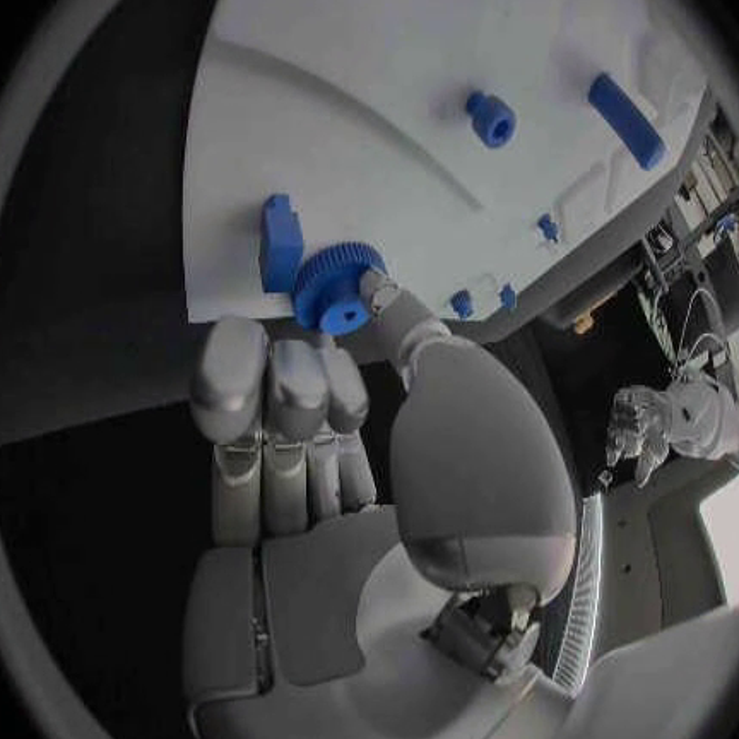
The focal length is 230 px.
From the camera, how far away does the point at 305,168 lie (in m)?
0.072

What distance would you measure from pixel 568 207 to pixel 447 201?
12.8cm

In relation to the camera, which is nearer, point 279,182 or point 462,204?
point 279,182

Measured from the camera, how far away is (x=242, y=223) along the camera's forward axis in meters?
0.079

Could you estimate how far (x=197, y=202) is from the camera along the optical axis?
0.062 m

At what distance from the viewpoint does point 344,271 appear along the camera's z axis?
4.72 inches

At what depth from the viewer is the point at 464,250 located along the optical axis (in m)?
0.156

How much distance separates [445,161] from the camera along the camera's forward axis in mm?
80

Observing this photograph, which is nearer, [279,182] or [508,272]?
[279,182]

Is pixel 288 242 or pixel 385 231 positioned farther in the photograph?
pixel 385 231

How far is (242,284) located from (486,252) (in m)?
0.178

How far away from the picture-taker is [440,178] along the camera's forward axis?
95 mm

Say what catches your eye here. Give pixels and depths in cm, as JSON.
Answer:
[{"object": "small blue block", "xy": [279, 238], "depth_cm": 6.8}, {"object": "gear", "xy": [336, 286], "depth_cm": 12.3}]

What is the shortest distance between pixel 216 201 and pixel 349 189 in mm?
54

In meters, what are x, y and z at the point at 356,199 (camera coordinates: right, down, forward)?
(-0.006, -0.061, 0.093)

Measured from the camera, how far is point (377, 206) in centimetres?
10.0

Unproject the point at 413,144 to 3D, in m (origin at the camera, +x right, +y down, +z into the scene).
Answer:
(0.017, -0.073, 0.076)
